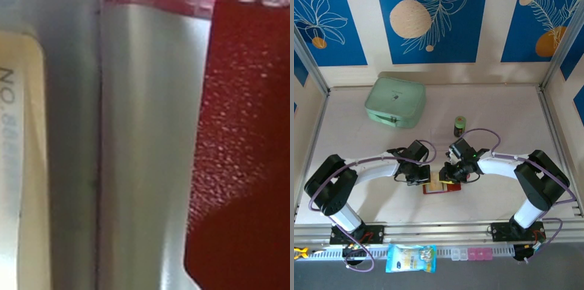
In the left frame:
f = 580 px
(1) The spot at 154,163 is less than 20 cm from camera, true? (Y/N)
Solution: Y
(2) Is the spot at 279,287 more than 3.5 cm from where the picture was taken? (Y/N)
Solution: Y
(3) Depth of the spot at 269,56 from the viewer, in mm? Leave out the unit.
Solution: 71
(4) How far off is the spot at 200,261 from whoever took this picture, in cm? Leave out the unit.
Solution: 8.7
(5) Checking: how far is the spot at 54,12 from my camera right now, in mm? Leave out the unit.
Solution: 79
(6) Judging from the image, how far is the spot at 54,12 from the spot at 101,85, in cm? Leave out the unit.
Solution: 1.3
